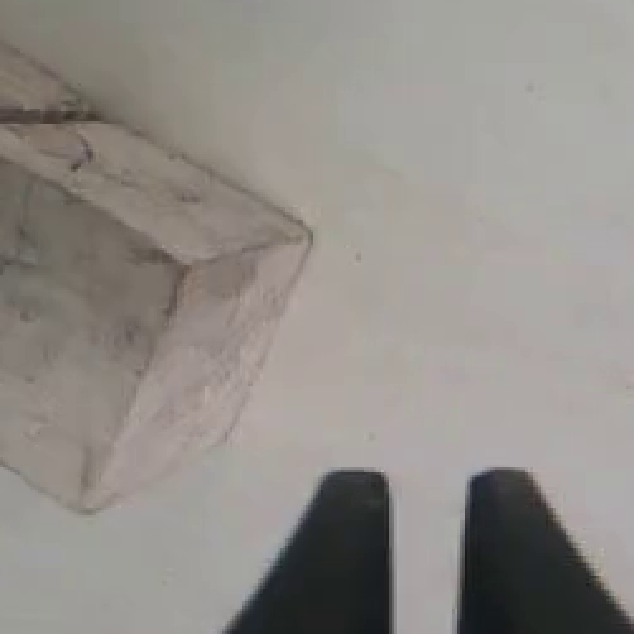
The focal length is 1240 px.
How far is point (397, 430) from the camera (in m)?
0.193
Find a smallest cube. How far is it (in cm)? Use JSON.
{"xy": [84, 306], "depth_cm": 16.2}
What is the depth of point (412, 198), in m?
0.189
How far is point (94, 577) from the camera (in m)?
0.217
